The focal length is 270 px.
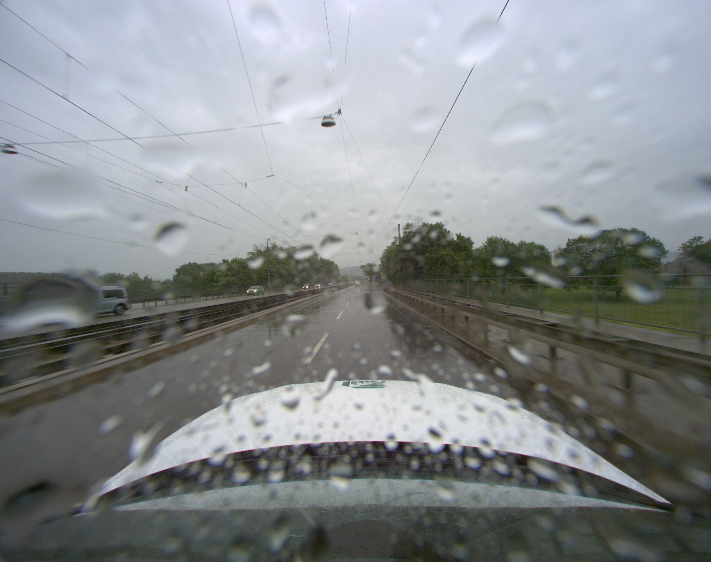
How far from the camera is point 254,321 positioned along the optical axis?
1117 centimetres

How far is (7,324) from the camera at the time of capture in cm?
1367

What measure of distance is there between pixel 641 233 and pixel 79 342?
76.8 m

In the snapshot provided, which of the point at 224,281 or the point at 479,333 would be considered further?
the point at 224,281

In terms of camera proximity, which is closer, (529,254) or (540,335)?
(540,335)

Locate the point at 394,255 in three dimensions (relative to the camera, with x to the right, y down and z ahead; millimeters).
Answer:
(5628, -4002, 44071)

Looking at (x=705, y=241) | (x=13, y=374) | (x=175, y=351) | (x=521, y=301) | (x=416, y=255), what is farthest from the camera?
(x=705, y=241)

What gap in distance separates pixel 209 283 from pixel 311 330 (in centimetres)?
6301

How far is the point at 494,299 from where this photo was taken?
44.9ft

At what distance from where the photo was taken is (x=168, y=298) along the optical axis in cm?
2584

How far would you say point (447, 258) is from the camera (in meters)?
37.0

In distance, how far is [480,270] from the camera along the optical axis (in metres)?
34.4

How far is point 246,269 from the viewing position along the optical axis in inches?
2314

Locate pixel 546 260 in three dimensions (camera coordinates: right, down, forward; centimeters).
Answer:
(4171, -430, 5963)

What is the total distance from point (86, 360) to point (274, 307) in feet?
30.9

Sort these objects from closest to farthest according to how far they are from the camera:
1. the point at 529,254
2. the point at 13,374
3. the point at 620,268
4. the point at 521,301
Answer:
the point at 13,374 < the point at 521,301 < the point at 620,268 < the point at 529,254

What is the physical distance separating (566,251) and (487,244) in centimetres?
1640

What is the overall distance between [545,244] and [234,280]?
7012cm

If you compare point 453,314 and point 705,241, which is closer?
point 453,314

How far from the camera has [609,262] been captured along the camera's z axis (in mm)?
52269

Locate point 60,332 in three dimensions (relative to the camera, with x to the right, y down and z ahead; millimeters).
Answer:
(-10029, 1751, 8903)

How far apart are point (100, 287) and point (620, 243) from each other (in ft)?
276

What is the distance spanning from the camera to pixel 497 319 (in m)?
6.09
